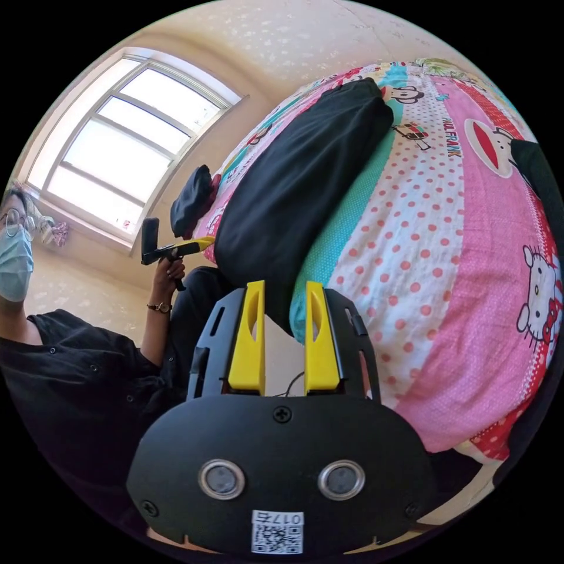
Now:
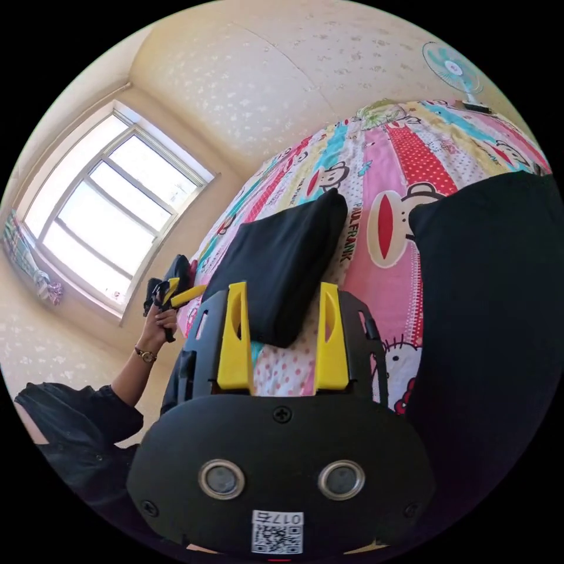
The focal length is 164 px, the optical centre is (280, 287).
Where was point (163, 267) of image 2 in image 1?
[179, 187]
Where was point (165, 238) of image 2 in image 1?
[182, 160]
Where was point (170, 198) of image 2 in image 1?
[189, 120]
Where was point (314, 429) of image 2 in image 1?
on the gripper
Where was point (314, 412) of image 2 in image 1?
on the gripper
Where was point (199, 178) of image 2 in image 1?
[223, 101]
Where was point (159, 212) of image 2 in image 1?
[177, 135]
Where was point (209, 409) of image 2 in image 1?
on the gripper
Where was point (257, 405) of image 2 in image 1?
on the gripper
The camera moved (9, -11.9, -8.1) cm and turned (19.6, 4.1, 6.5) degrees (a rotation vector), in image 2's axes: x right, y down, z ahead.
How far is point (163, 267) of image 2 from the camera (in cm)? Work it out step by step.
Same point in image 1: (179, 187)
Lens distortion: too large to triangulate
Depth ≈ 125.5 cm
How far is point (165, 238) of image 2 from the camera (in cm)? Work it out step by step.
Same point in image 1: (182, 160)
Lens distortion: too large to triangulate
Depth ≈ 126.4 cm
